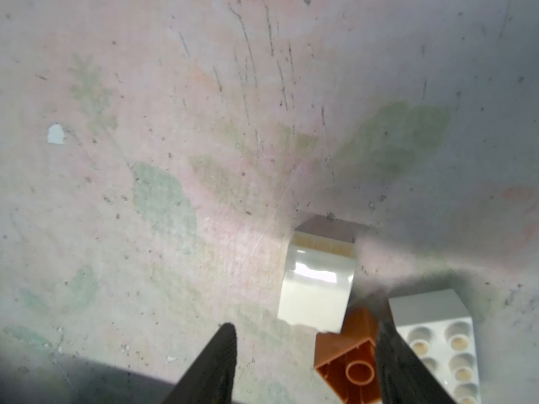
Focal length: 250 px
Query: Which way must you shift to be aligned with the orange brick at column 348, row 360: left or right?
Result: Right.
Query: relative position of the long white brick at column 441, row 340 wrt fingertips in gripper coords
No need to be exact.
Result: Right 63 millimeters, then down 17 millimeters, then forward 9 millimeters.
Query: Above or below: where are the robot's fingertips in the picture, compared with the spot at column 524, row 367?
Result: Above.
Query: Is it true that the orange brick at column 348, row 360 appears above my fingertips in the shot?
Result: No.
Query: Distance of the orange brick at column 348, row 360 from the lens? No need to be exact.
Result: 116 millimeters.
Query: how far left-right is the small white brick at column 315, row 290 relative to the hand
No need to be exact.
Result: Right 8 millimeters.
